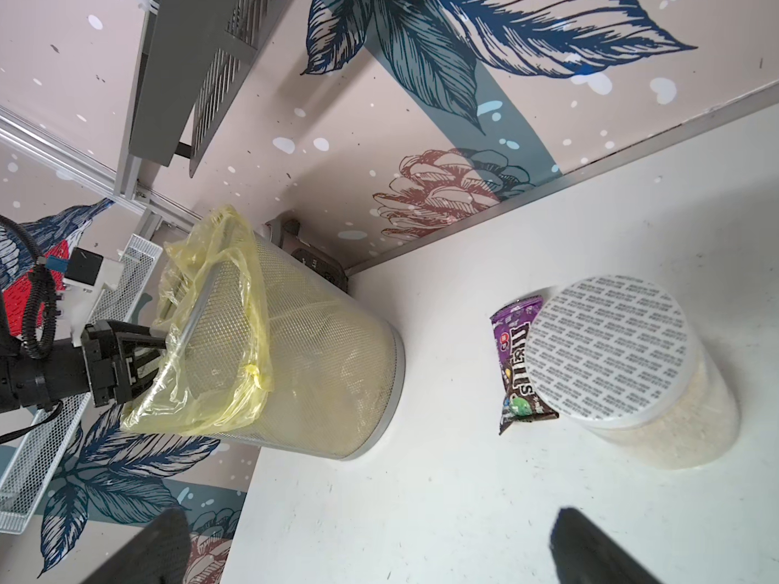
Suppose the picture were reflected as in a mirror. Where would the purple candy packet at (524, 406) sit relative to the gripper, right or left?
left
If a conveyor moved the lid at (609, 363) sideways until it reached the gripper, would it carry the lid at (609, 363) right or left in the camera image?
left
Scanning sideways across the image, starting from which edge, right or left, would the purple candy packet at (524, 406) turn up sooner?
right
